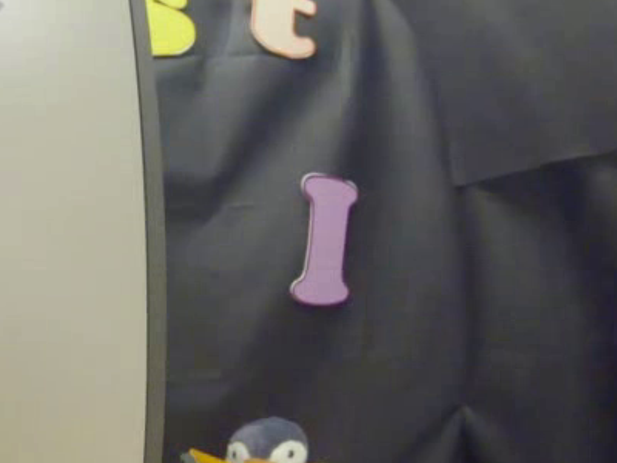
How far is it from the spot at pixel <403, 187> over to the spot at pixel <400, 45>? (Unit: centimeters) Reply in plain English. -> Approximately 39.0 centimeters.
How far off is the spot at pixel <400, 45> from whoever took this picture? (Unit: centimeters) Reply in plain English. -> Its depth is about 113.5 centimeters.
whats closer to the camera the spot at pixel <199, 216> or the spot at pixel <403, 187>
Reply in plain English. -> The spot at pixel <199, 216> is nearer.
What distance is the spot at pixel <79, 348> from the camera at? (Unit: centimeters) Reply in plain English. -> I'd say 36.0 centimeters.
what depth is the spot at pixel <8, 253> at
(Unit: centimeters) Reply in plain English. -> I'd say 34.4 centimeters.
